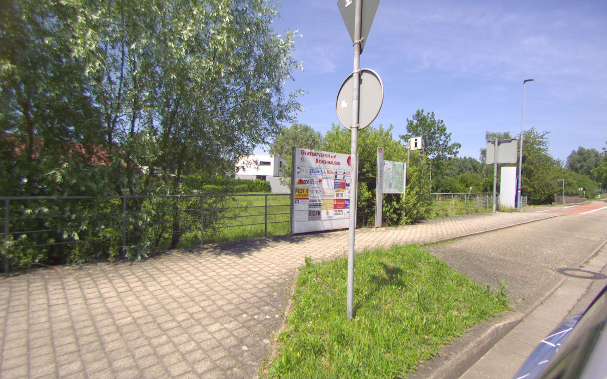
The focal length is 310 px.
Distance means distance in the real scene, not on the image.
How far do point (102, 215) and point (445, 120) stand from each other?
5152 centimetres

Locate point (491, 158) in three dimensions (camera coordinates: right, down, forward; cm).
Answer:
(1037, -141, 1696)

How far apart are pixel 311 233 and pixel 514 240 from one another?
5593mm

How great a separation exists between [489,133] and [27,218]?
75.5m

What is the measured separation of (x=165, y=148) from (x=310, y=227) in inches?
153

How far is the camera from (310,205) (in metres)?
7.84

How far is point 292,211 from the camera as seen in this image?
766 cm

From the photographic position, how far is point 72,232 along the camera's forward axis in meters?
4.99

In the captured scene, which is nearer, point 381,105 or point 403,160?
point 381,105

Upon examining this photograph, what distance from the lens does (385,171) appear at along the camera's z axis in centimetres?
979

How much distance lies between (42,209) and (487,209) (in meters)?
18.3

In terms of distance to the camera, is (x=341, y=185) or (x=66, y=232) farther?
(x=341, y=185)

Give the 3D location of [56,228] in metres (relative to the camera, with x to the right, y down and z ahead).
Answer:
(-3.67, 0.62, 4.73)

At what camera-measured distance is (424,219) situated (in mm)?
11941

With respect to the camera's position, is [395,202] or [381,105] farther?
[395,202]

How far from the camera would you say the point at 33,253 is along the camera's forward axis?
548 centimetres

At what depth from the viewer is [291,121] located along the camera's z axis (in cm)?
786

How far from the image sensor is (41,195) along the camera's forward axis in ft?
14.9

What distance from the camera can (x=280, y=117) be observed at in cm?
730

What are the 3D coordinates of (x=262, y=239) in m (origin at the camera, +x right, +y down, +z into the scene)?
(-1.30, 1.82, 11.11)

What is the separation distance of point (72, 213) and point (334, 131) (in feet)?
28.6

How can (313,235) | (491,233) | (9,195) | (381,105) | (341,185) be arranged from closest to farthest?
(381,105) < (9,195) < (313,235) < (341,185) < (491,233)

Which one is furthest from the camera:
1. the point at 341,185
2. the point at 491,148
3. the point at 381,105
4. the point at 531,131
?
the point at 531,131
